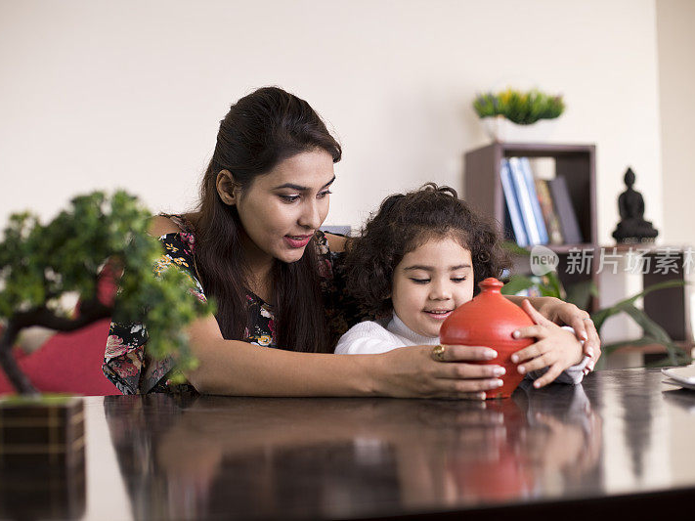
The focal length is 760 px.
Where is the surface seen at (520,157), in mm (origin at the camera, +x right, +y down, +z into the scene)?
(759, -450, 3310)

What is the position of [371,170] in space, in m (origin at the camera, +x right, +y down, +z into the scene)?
(0.10, -0.38, 3.24)

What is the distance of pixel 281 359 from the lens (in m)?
1.17

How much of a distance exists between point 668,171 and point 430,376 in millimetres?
3384

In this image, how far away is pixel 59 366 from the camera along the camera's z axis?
232cm

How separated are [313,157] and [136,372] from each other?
61 centimetres

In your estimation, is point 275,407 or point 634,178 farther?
point 634,178

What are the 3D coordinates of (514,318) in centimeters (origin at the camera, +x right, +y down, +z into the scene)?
(24, 8, 108)

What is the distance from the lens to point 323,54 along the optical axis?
10.4 ft

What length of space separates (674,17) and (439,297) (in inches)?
130

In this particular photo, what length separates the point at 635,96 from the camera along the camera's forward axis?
11.7ft

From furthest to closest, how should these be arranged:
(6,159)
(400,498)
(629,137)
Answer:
(629,137) > (6,159) > (400,498)

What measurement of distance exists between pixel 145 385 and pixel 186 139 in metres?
1.57

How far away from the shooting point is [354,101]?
3215mm

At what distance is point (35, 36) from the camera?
2863 millimetres

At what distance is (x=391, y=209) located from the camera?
1.70m

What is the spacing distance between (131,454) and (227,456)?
0.36 ft

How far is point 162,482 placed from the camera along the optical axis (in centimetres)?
64

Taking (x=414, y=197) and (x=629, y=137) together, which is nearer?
(x=414, y=197)

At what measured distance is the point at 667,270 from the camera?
11.5 ft

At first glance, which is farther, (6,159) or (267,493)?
(6,159)

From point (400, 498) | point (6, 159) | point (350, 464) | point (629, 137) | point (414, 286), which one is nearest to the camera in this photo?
point (400, 498)

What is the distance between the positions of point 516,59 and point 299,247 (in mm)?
2207
